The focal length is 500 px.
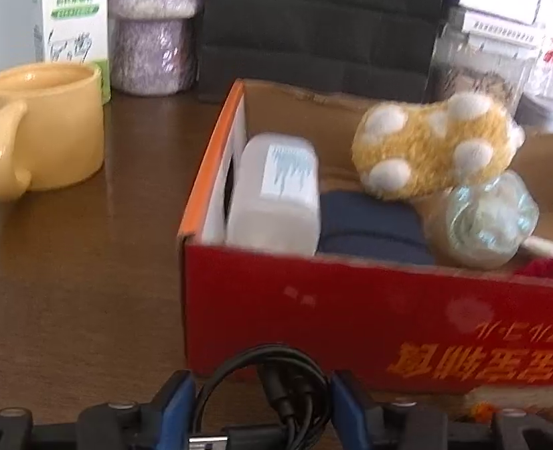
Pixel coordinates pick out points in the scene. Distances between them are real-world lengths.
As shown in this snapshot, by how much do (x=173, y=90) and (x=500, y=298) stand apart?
0.47 meters

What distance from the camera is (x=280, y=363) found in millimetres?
150

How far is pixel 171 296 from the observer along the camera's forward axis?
0.842 ft

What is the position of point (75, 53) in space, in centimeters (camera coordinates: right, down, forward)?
(-21.0, -18.5, 47.8)

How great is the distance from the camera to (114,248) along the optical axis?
0.29 m

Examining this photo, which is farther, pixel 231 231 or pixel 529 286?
pixel 231 231

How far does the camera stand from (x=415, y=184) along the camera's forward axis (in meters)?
0.29

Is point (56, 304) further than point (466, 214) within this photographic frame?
No

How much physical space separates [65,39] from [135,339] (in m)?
0.38

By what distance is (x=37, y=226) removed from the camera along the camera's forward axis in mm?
300

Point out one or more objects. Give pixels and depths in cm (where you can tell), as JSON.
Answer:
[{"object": "clear plastic bottle", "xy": [274, 194]}, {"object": "yellow plush toy", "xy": [435, 140], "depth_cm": 28.0}, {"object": "dark cloth", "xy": [368, 228], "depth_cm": 27.5}, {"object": "red cardboard box", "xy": [435, 328], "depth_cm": 18.8}, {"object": "coiled black USB cable", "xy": [261, 435]}, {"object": "yellow mug", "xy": [43, 134], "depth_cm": 31.7}]

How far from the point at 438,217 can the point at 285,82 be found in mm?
305

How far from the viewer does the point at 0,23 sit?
0.61 m

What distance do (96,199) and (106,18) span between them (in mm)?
254

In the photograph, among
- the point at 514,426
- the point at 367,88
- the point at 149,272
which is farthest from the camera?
the point at 367,88

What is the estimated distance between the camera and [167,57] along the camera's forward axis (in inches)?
21.44

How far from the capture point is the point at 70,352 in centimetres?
21.3

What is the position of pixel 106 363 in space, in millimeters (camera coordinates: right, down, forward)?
(-77, 62, 210)
